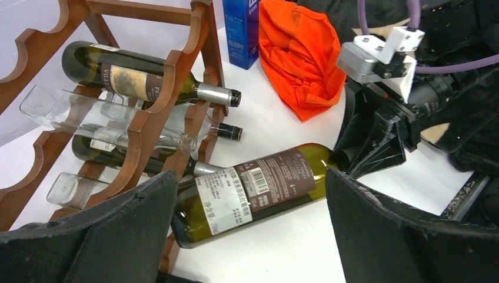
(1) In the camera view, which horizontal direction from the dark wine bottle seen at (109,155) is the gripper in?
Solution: Right.
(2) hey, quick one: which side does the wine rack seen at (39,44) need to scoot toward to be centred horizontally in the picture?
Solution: Right.
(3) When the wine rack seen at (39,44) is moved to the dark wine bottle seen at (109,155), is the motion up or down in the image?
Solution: Down.
